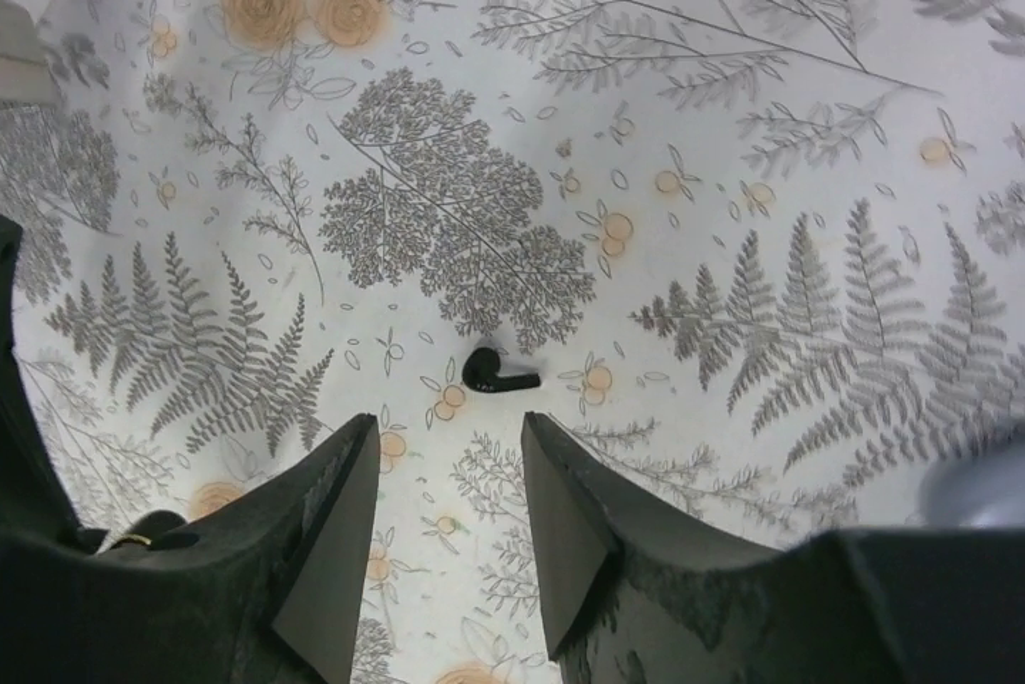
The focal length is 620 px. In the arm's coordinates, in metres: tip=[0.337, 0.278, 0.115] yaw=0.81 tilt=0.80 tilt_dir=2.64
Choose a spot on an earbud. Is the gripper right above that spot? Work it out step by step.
Earbud: at (483, 381)
Where the gripper would land: (519, 364)
Offset right in the image ~ -0.014 m
Offset up in the image ~ -0.007 m
Image right, in the arm's axes = (cos(yaw), sin(yaw)) = (cos(0.81), sin(0.81)) = (0.689, 0.724)
Image up, in the arm's axes = (-sin(yaw), cos(yaw)) = (-0.724, 0.689)
Move = offset right * image right + offset up * image up = -0.014 * (0.689, 0.724) + (-0.007) * (-0.724, 0.689) = (-0.005, -0.015) m
Target = tip + move = (0.337, 0.278) + (-0.005, -0.015) = (0.332, 0.263) m
Distance to move = sqrt((-0.005)**2 + (-0.015)**2) = 0.016 m
Lined up (within 0.02 m)? 0.016 < 0.02, so yes
